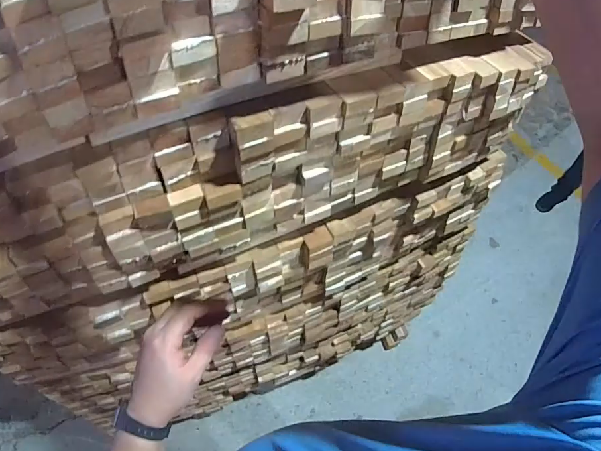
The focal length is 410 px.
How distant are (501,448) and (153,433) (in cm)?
32.9

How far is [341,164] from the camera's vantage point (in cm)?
63.8

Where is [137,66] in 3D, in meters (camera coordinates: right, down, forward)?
(-0.166, -0.161, 0.371)

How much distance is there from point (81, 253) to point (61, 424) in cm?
141.5

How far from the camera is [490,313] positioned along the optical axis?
1.79 metres

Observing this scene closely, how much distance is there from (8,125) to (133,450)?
1.216 ft

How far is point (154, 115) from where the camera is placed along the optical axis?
42.5cm

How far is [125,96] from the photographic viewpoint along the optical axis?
391mm

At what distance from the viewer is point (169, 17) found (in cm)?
35.2

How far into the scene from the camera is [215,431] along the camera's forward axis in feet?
4.71

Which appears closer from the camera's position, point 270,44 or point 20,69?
point 20,69

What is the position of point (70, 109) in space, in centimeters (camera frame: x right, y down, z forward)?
(-24.2, -12.0, 36.9)

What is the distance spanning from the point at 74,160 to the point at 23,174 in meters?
0.09

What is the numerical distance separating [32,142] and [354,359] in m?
1.54

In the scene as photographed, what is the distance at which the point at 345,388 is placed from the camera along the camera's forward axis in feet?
5.17

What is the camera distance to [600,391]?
0.530 feet

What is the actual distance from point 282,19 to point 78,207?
36.8cm

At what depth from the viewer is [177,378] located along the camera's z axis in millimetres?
370

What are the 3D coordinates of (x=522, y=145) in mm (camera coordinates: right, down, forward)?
(1580, -522, 2530)
